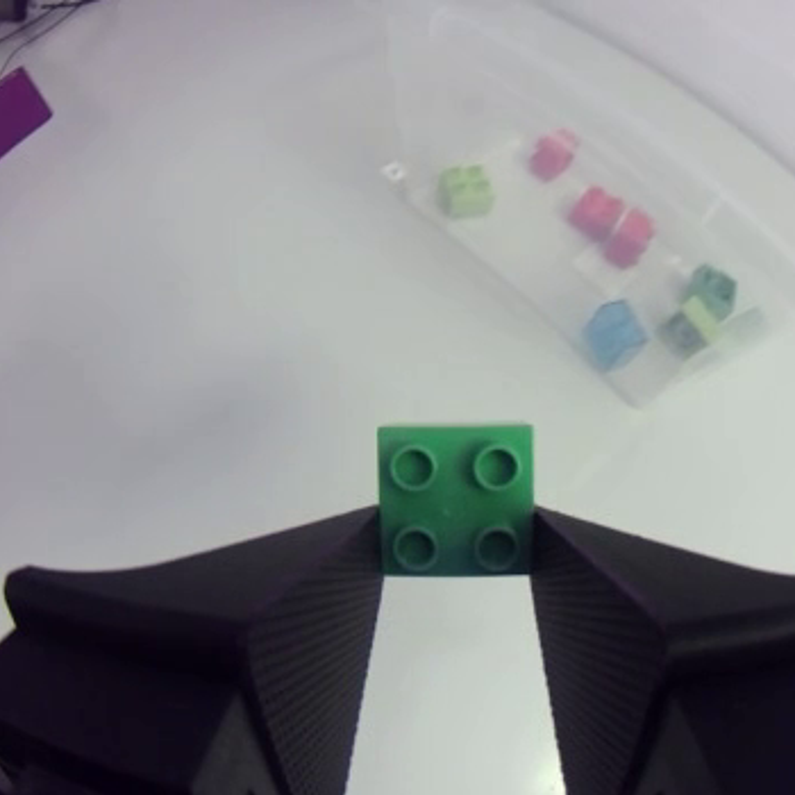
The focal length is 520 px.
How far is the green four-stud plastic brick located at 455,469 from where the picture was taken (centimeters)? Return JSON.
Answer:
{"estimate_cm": 9.6}
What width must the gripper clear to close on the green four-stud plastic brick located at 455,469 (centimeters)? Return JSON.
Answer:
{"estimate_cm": 2.9}
